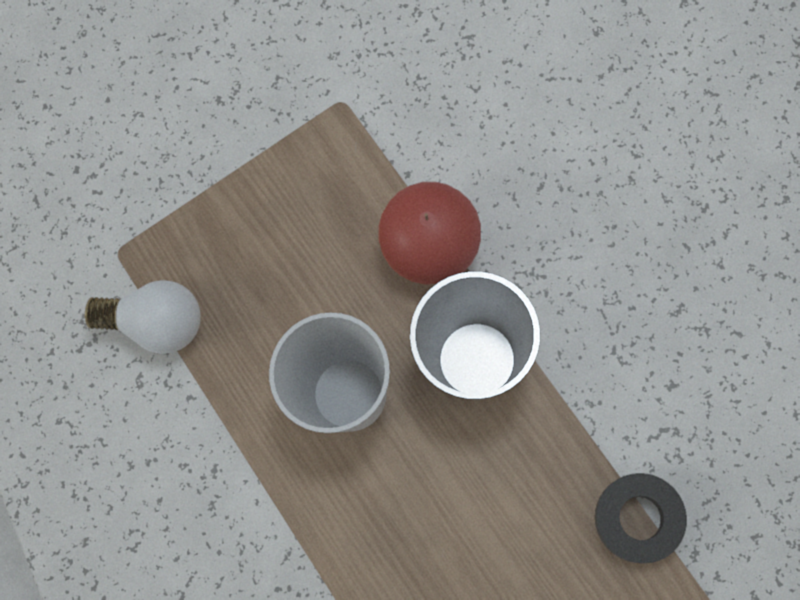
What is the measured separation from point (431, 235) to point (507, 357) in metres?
0.12

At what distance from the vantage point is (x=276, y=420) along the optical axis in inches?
33.76

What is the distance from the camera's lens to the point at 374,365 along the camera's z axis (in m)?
0.83

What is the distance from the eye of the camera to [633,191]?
87.8cm

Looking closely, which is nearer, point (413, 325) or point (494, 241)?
point (413, 325)

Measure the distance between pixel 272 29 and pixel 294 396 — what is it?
0.34 meters

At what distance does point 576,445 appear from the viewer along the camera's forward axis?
83.3cm

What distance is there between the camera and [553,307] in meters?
0.86

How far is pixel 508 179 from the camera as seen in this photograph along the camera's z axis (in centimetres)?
88.9

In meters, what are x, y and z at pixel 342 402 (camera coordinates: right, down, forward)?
(-0.045, 0.080, 0.852)

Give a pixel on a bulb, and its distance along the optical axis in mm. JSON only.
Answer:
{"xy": [149, 316], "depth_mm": 827}

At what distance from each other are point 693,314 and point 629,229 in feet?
0.28

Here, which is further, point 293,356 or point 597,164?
point 597,164

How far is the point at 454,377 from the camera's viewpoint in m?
0.85

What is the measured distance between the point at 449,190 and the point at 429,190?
16mm

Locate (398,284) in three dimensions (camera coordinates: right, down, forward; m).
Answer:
(-0.001, -0.012, 0.874)

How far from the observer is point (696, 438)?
82.9cm

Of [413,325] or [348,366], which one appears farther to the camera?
[348,366]
